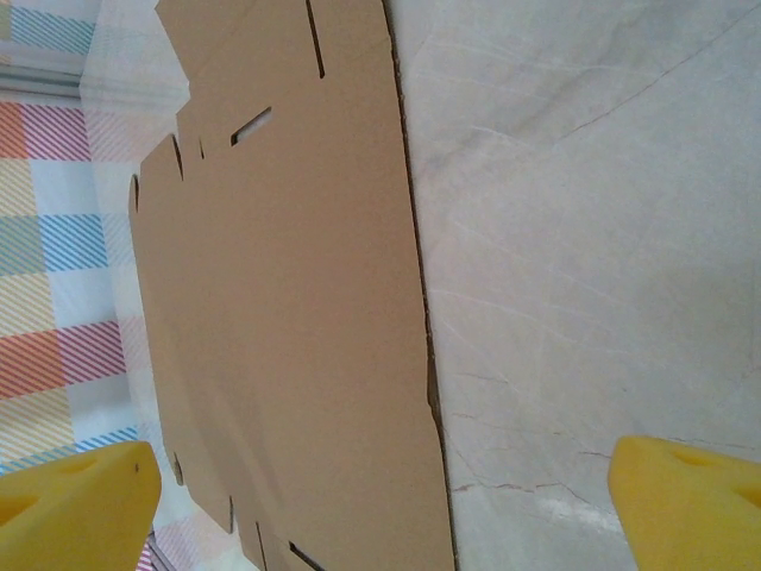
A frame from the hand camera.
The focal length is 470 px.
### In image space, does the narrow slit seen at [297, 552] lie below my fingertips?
yes

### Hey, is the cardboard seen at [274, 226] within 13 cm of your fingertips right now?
no

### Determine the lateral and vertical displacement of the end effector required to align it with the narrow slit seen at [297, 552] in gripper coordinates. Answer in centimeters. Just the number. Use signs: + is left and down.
[5.4, 22.5]

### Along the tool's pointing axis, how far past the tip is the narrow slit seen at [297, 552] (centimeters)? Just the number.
13.3

